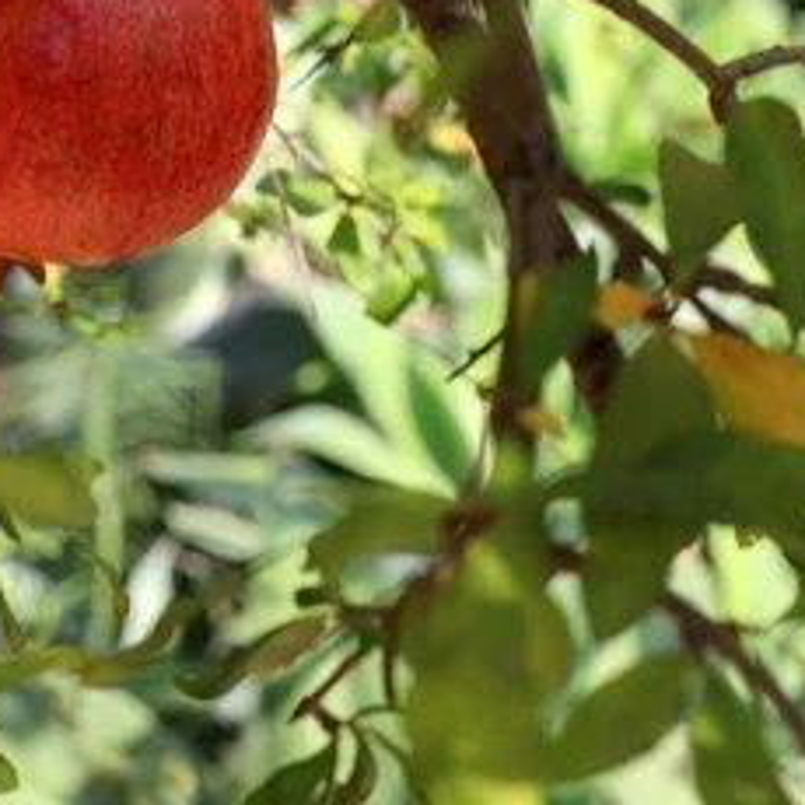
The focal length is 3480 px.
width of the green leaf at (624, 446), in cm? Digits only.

2.0

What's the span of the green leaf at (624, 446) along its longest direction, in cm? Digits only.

5.1

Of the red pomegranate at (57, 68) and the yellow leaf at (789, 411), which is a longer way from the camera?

red pomegranate

